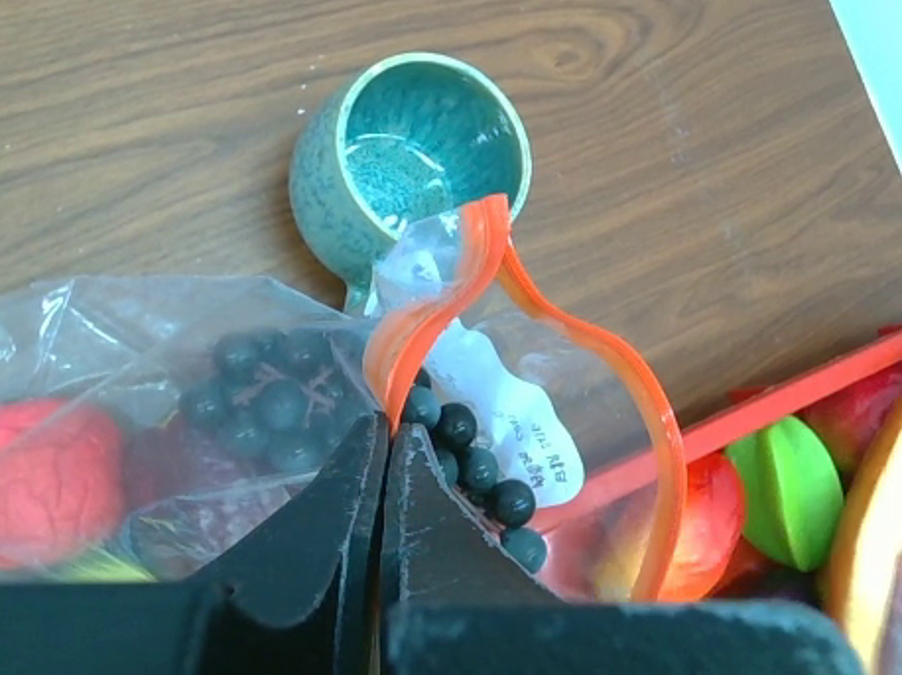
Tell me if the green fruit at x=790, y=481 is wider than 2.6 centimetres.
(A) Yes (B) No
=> (A) Yes
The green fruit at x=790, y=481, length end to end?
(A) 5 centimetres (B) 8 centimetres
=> (B) 8 centimetres
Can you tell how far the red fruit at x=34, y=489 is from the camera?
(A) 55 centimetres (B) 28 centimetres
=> (B) 28 centimetres
